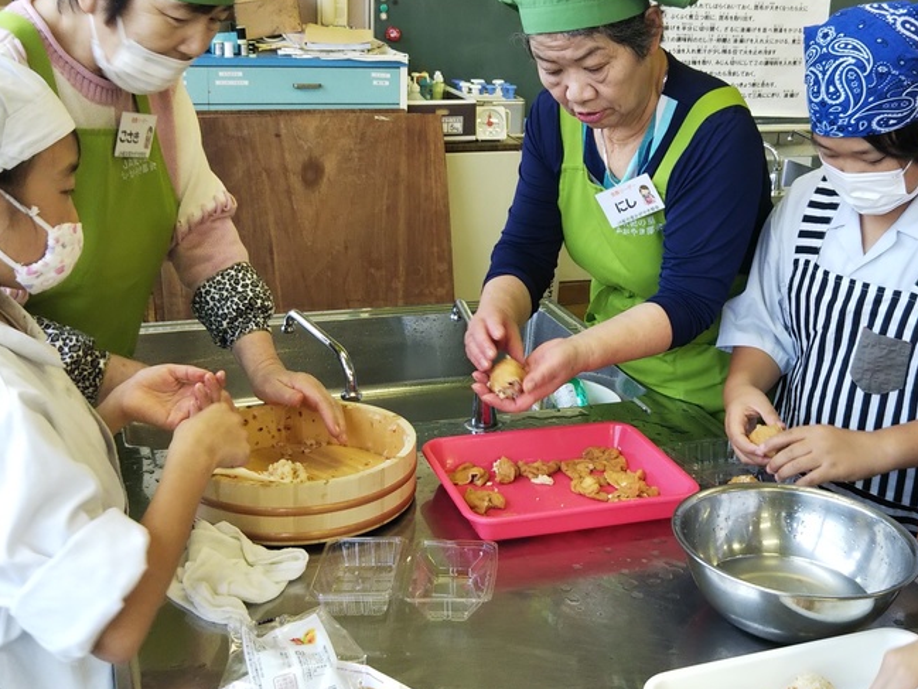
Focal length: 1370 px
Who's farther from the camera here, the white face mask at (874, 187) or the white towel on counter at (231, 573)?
The white face mask.
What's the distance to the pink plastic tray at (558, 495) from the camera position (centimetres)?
180 cm.
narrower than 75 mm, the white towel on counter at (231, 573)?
No.
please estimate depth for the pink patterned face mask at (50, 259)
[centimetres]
143 cm.
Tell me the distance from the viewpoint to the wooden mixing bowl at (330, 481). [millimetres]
1641 mm.
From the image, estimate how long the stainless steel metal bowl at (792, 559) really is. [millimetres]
292 mm.
